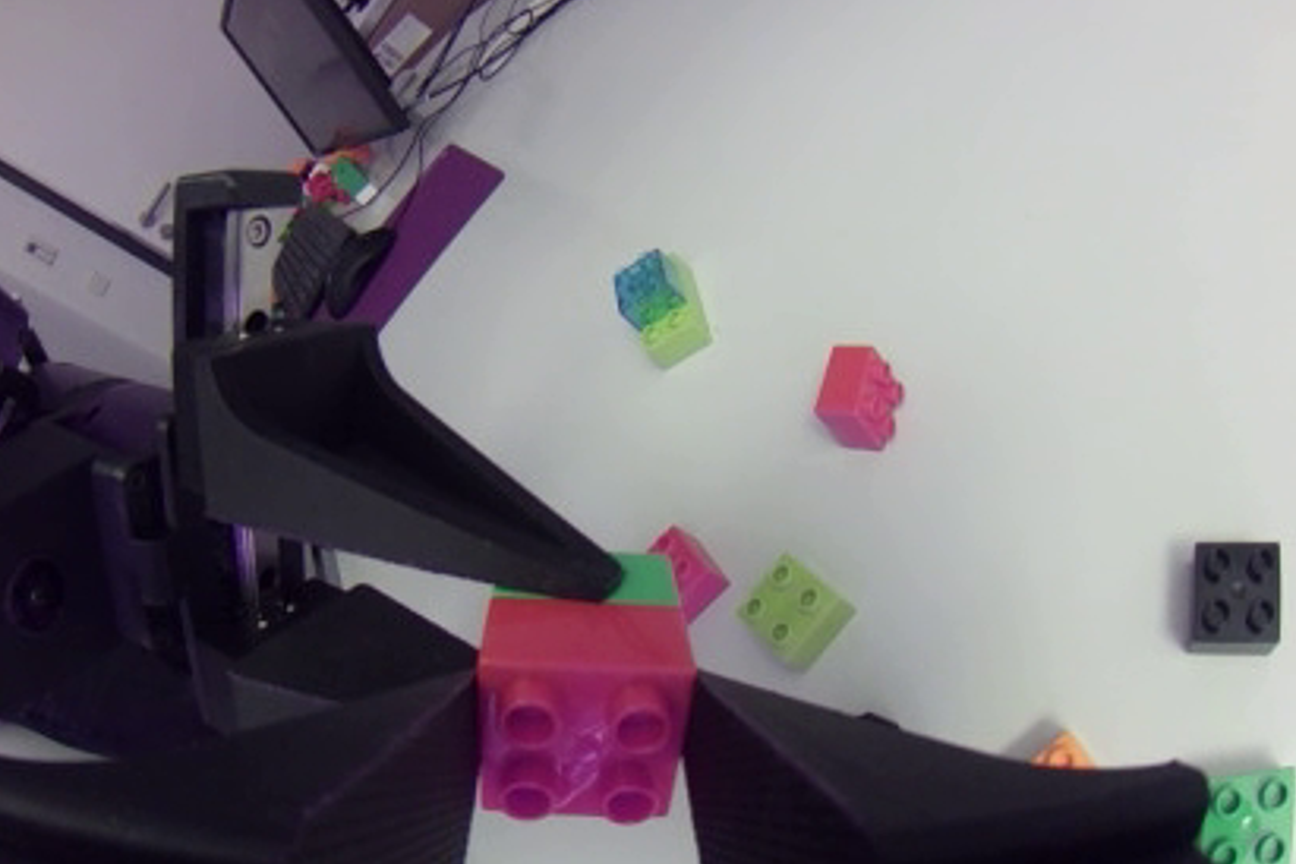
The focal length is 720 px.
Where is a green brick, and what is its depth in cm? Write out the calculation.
Pixel: (793, 613)
Endpoints: (758, 583), (828, 643)
Size in pixels = sqrt((828 - 758)^2 + (643 - 583)^2) = 92 px
Real size: about 3.5 cm
Distance = focal length * real size / size in pixels = 720 * 3.5 / 92 = 27.4 cm
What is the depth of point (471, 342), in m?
0.552
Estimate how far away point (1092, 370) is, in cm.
22.3
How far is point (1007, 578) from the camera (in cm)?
22.2
